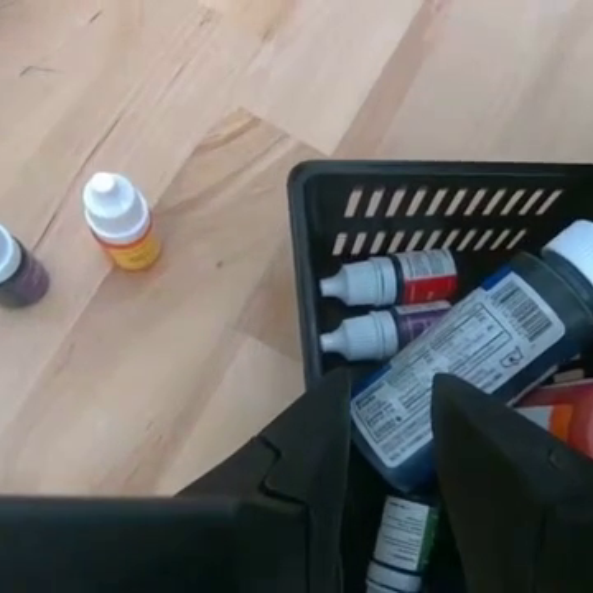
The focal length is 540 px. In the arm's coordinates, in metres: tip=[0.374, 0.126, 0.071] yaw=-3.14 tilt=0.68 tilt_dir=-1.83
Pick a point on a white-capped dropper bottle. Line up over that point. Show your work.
White-capped dropper bottle: at (112, 198)
Where the gripper would land: (356, 410)
Error right in the image ≈ -0.071 m
Error up in the image ≈ 0.056 m
Image right, in the arm's axes = (cos(yaw), sin(yaw)) = (cos(-3.14), sin(-3.14)) = (-1.000, -0.002)
Image up, in the arm's axes = (-sin(yaw), cos(yaw)) = (0.002, -1.000)
Move = error right * image right + error up * image up = -0.071 * (-1.000, -0.002) + 0.056 * (0.002, -1.000) = (0.071, -0.056) m
Target = tip + move = (0.374, 0.126) + (0.071, -0.056) = (0.445, 0.070) m
Distance to move = sqrt(0.071^2 + (-0.056)^2) = 0.090 m
Lined up before moving (within 0.02 m)? 0.090 >= 0.02, so no
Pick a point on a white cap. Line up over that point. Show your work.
White cap: at (583, 244)
Where the gripper would land: (356, 410)
Error right in the image ≈ 0.060 m
Error up in the image ≈ 0.045 m
Image right, in the arm's axes = (cos(yaw), sin(yaw)) = (cos(-3.14), sin(-3.14)) = (-1.000, -0.002)
Image up, in the arm's axes = (-sin(yaw), cos(yaw)) = (0.002, -1.000)
Move = error right * image right + error up * image up = 0.060 * (-1.000, -0.002) + 0.045 * (0.002, -1.000) = (-0.060, -0.045) m
Target = tip + move = (0.374, 0.126) + (-0.060, -0.045) = (0.314, 0.081) m
Distance to move = sqrt((-0.060)^2 + (-0.045)^2) = 0.075 m
Lined up before moving (within 0.02 m)? 0.075 >= 0.02, so no
